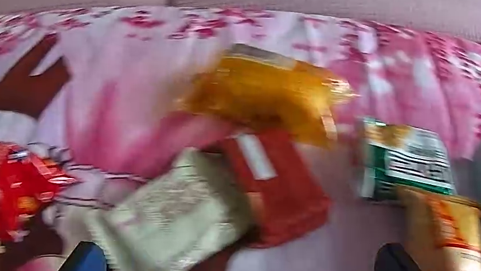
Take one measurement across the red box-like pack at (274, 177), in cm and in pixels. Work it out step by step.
Physical size ≈ 6.6 cm
Opposite edges: (260, 132), (295, 239)
Size in pixels = sqrt((295 - 260)^2 + (239 - 132)^2) = 113 px
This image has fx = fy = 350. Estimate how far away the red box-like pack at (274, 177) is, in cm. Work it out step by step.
Depth = focal length * physical size / size in pixels = 350 * 6.6 / 113 = 20.4 cm
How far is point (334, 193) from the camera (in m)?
0.214
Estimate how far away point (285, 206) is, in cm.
18.6
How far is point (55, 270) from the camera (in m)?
0.181
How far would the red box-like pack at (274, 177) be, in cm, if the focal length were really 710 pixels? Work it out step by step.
Depth = focal length * physical size / size in pixels = 710 * 6.6 / 113 = 41.5 cm
